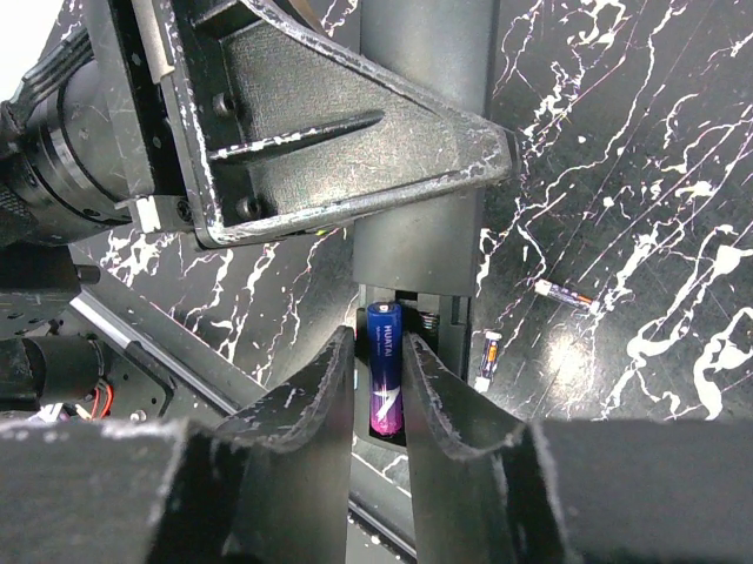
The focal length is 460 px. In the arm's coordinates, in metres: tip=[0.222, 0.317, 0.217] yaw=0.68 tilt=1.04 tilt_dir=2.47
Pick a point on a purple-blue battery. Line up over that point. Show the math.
Purple-blue battery: at (385, 366)
Going straight down, the gripper lands at: (375, 346)
Offset right in the picture ≈ 0.006 m
Offset up in the picture ≈ -0.005 m
Picture right, in the arm's axes = (cos(yaw), sin(yaw)) = (cos(0.68), sin(0.68)) = (0.778, 0.629)
Picture up, in the arm's axes = (-sin(yaw), cos(yaw)) = (-0.629, 0.778)
Move = offset right * picture right + offset up * picture up = 0.006 * (0.778, 0.629) + (-0.005) * (-0.629, 0.778) = (0.008, 0.000) m
New position = tip + move = (0.222, 0.317) + (0.008, 0.000) = (0.230, 0.317) m
Distance to move = sqrt(0.008^2 + 0.000^2) = 0.008 m
Already lined up (within 0.02 m)? 0.008 < 0.02, so yes
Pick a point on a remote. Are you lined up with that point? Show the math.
Remote: at (418, 252)
Going straight down, the gripper lands at: (375, 346)
Offset right in the picture ≈ 0.019 m
Offset up in the picture ≈ 0.027 m
Picture right, in the arm's axes = (cos(yaw), sin(yaw)) = (cos(0.68), sin(0.68)) = (0.778, 0.629)
Picture up, in the arm's axes = (-sin(yaw), cos(yaw)) = (-0.629, 0.778)
Move = offset right * picture right + offset up * picture up = 0.019 * (0.778, 0.629) + 0.027 * (-0.629, 0.778) = (-0.002, 0.033) m
New position = tip + move = (0.222, 0.317) + (-0.002, 0.033) = (0.220, 0.350) m
Distance to move = sqrt((-0.002)^2 + 0.033^2) = 0.033 m
Lined up (within 0.02 m)? 0.033 >= 0.02, so no
